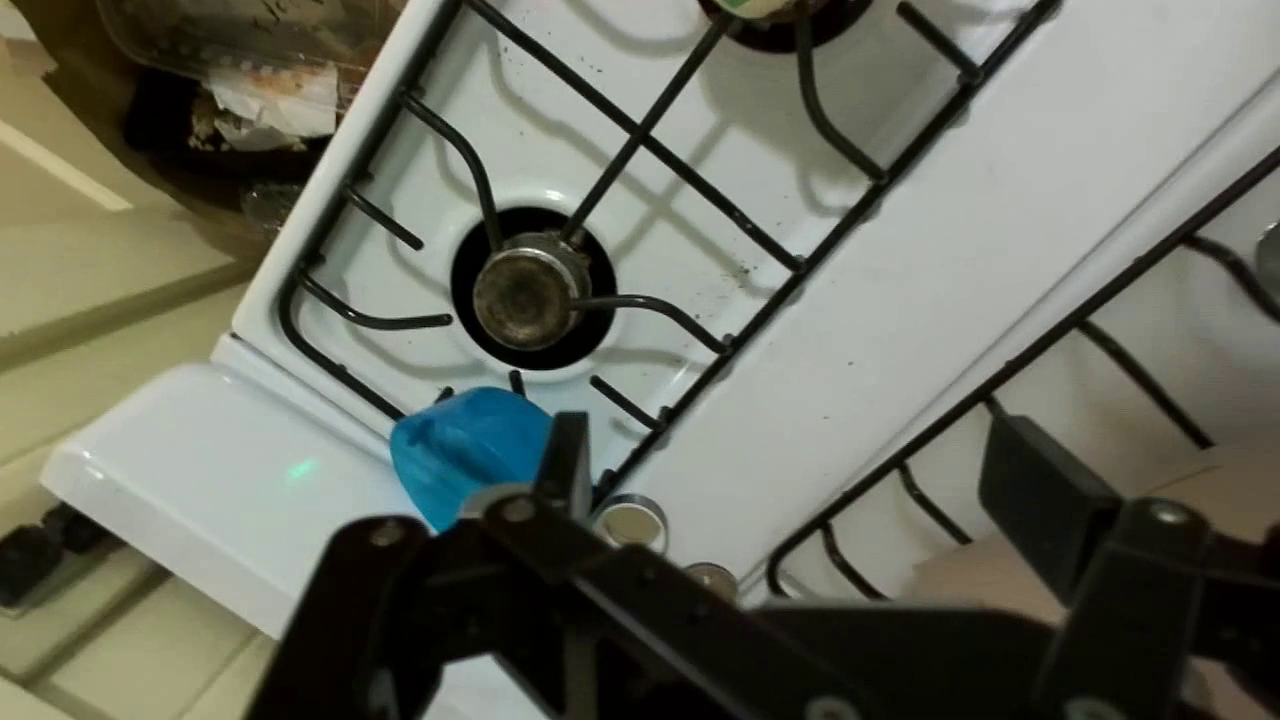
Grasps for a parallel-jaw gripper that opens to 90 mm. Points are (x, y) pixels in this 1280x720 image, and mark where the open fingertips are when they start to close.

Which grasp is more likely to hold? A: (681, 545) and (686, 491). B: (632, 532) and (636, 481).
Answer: B

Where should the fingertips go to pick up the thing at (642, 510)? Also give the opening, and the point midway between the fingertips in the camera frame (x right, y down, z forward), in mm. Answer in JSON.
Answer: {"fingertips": [[630, 532], [640, 480]], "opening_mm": 38, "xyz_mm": [-6, 90, 460]}

